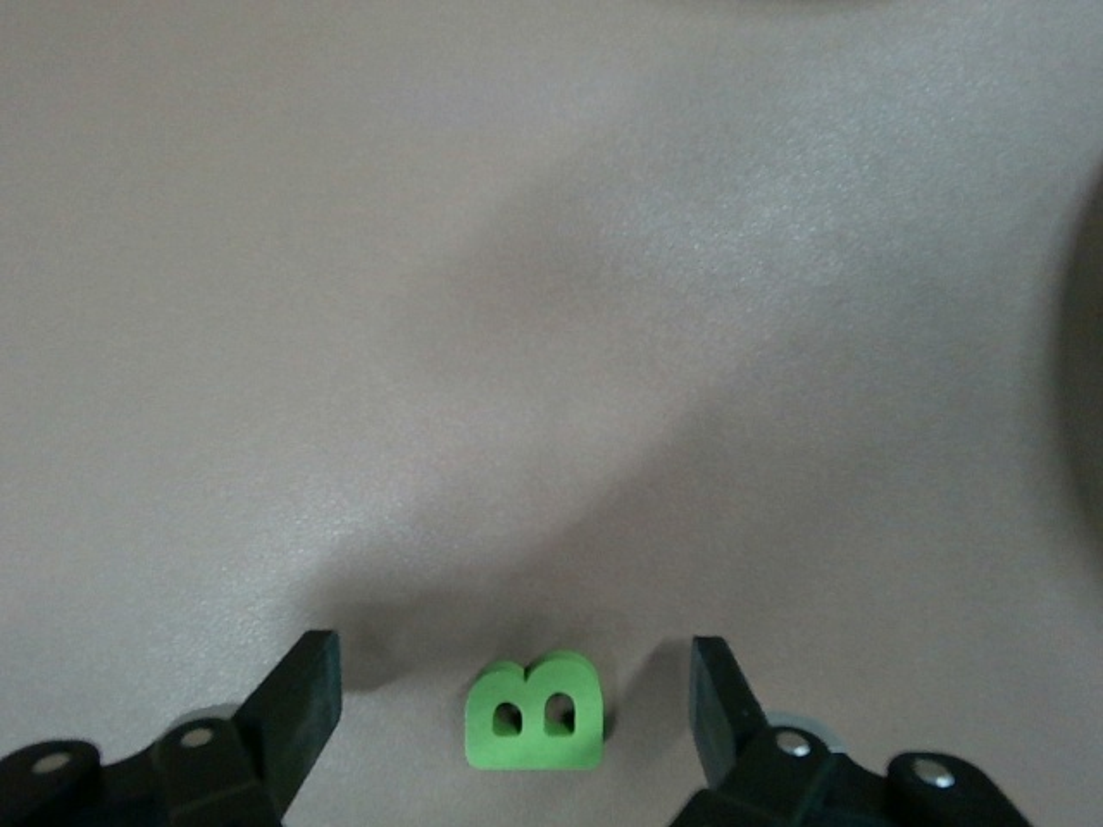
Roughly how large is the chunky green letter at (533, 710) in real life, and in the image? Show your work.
Physical size: about 3.1 cm
Edges: (466, 710), (602, 710)
Size in pixels = 602 - 466 = 136 px
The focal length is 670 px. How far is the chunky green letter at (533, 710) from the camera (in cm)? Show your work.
Depth = focal length * physical size / size in pixels = 670 * 3.1 / 136 = 15.3 cm
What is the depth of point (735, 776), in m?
0.10
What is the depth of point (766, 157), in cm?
15.9
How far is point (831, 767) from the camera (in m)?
0.10
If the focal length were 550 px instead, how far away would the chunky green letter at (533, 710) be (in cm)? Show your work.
Depth = focal length * physical size / size in pixels = 550 * 3.1 / 136 = 12.5 cm
